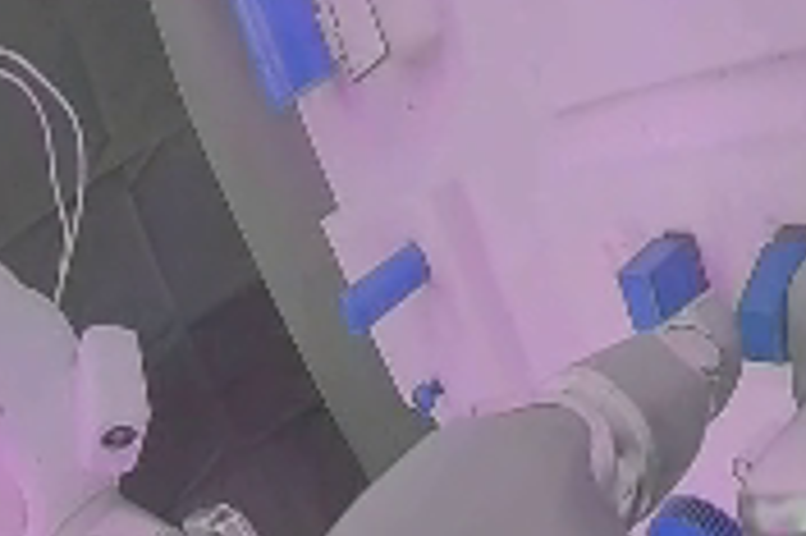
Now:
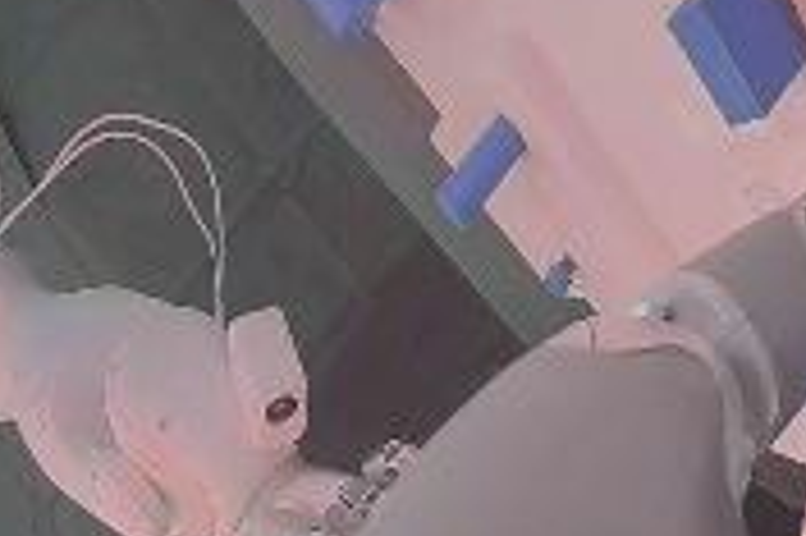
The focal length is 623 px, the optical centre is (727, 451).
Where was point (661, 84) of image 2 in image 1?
[576, 291]
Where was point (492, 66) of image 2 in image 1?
[419, 200]
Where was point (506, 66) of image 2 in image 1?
[436, 213]
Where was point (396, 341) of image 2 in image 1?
[203, 385]
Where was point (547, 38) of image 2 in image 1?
[481, 207]
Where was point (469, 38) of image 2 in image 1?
[400, 166]
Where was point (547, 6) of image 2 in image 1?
[491, 185]
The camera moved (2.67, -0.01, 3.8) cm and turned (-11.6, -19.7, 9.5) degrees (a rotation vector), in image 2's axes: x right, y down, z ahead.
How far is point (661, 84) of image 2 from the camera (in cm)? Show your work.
Same point in image 1: (576, 291)
Lens distortion: too large to triangulate
Estimated depth: about 15.9 cm
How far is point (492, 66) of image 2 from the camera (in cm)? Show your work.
Same point in image 1: (419, 200)
Lens distortion: too large to triangulate
Estimated depth: about 19.8 cm
